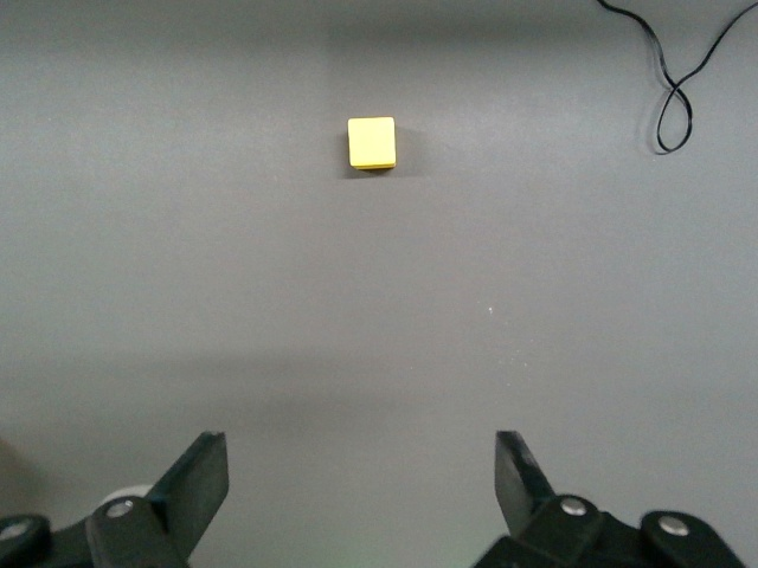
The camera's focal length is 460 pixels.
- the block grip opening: 0.05 metres
